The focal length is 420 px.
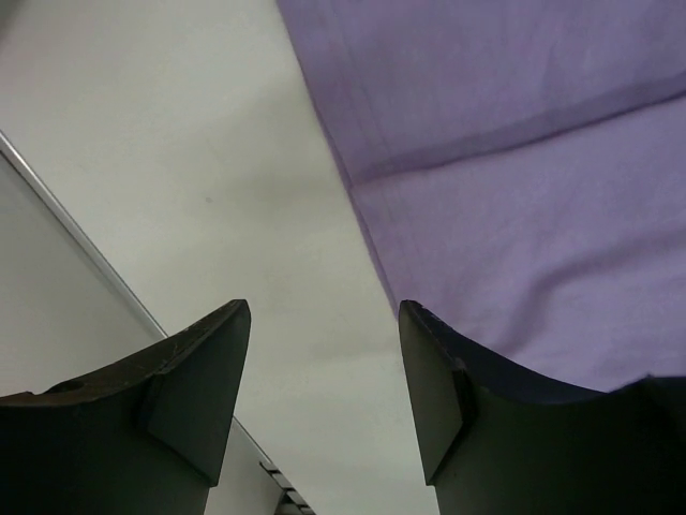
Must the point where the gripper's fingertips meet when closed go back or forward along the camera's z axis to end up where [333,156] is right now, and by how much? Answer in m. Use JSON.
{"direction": "forward", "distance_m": 0.038}

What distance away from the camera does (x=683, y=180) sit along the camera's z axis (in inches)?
5.99

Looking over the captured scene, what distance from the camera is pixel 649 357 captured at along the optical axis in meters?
0.199

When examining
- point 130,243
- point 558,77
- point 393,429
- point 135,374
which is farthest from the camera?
point 393,429

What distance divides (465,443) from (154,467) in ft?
0.188

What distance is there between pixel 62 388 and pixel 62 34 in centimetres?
19.1

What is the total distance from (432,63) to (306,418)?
25.1cm

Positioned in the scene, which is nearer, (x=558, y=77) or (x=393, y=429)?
(x=558, y=77)

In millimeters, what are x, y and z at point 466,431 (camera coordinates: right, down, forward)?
(24, 30, 74)

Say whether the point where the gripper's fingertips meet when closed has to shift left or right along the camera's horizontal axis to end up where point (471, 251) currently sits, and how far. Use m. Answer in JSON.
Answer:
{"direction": "right", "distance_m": 0.068}

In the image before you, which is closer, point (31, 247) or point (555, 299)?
point (555, 299)

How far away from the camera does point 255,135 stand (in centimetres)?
19.3

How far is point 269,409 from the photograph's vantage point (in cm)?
31.5

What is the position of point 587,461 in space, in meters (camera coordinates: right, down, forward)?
(0.027, 0.021, 0.044)

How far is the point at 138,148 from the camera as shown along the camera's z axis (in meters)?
0.215

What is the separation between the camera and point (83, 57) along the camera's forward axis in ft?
0.639

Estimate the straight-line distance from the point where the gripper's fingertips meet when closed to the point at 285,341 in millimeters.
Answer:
125

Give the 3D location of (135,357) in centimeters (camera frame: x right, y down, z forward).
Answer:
(-4.5, 2.1, 9.4)

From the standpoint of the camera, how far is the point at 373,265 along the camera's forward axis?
0.707ft

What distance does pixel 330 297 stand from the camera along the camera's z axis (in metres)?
0.236

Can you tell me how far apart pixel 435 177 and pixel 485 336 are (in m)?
0.093

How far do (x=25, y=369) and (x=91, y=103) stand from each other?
20.0 cm

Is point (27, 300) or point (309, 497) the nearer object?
point (27, 300)

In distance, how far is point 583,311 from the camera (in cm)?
19.6

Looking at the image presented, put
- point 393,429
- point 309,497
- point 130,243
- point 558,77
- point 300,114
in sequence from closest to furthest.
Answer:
point 558,77, point 300,114, point 130,243, point 393,429, point 309,497

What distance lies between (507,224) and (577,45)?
71 millimetres

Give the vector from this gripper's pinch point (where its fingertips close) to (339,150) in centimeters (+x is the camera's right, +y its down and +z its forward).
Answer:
(0.7, -6.7, 3.6)
